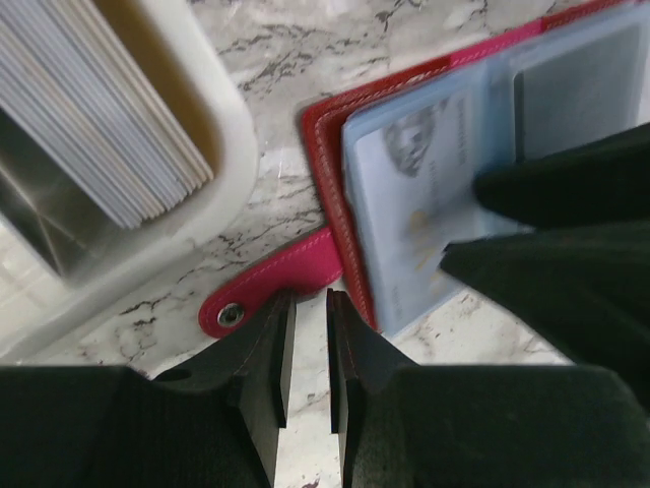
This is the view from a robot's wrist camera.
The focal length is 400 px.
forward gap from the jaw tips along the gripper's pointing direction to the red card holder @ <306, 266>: 8 millimetres.
